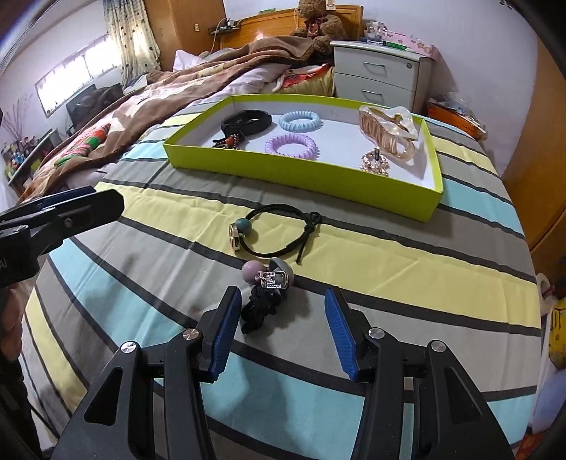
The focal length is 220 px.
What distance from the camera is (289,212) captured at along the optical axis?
16.7cm

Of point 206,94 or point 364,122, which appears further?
point 206,94

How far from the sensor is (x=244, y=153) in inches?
6.61

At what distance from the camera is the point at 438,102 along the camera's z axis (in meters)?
0.748

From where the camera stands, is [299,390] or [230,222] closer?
[299,390]

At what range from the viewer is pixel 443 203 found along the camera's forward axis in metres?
0.156

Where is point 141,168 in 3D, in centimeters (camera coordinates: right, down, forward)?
(-19.5, -9.7, 24.7)

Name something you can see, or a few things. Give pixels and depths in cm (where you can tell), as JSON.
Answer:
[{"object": "green tray", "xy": [301, 177], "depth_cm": 16.7}, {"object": "beaded string", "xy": [230, 142]}, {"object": "gold ornament", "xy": [375, 164], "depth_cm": 18.4}, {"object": "clear hair clip", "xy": [387, 131]}, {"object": "blue coil tie", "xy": [300, 120]}, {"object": "black hair tie", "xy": [275, 230]}]

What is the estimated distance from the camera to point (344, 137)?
22.3cm

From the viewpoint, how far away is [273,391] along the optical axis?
0.096 m

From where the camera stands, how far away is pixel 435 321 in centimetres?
10.3

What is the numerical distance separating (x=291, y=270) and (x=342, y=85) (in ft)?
3.378

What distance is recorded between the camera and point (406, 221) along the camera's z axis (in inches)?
5.88

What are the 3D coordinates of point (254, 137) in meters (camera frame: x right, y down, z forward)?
(-0.032, -0.119, 0.238)

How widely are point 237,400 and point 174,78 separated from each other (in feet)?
5.543

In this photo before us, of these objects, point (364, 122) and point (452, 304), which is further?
point (364, 122)

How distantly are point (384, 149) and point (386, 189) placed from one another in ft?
0.269

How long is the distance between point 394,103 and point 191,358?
102.4cm
